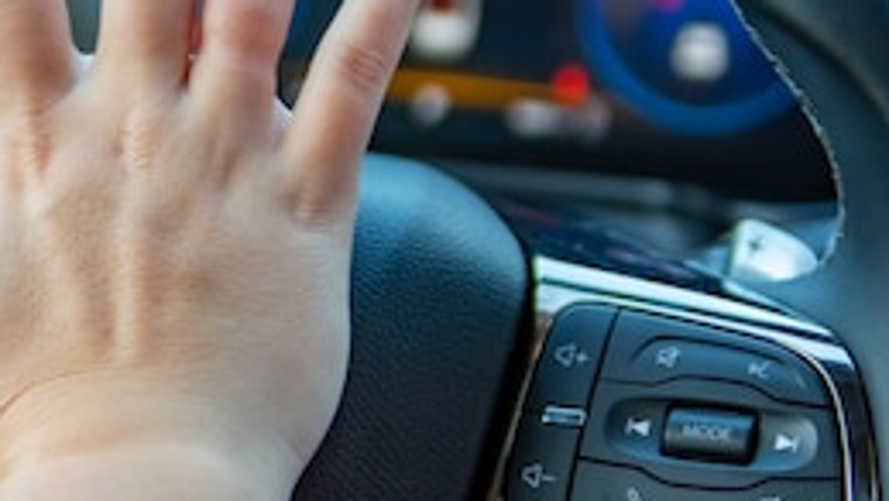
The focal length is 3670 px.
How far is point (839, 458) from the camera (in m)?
0.866
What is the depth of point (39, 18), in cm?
82.3
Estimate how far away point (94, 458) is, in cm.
78.5
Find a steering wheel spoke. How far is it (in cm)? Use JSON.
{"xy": [674, 440], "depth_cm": 88.6}
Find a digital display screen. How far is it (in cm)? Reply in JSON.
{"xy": [523, 5], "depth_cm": 128.6}
